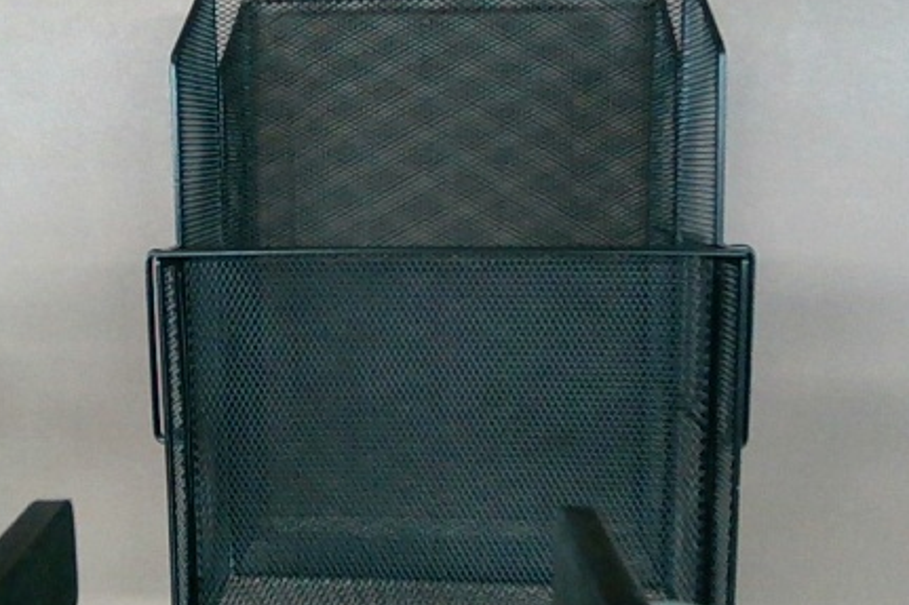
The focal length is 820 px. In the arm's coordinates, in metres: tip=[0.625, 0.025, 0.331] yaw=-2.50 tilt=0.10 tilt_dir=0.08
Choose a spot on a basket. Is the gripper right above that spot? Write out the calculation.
Basket: pixel (448, 254)
Where the gripper would land: (402, 293)
Error right in the picture: about 0.027 m
Error up in the picture: about 0.037 m
Picture right, in the arm's axes = (cos(yaw), sin(yaw)) = (cos(-2.50), sin(-2.50)) = (-0.801, -0.598)
Picture up, in the arm's axes = (-sin(yaw), cos(yaw)) = (0.598, -0.801)
Move = error right * picture right + error up * picture up = 0.027 * (-0.801, -0.598) + 0.037 * (0.598, -0.801) = (0.000, -0.046) m
New position = tip + move = (0.625, 0.025) + (0.000, -0.046) = (0.625, -0.021) m
Distance to move = sqrt(0.000^2 + (-0.046)^2) = 0.046 m
Lined up (within 0.02 m)? 0.046 >= 0.02, so no
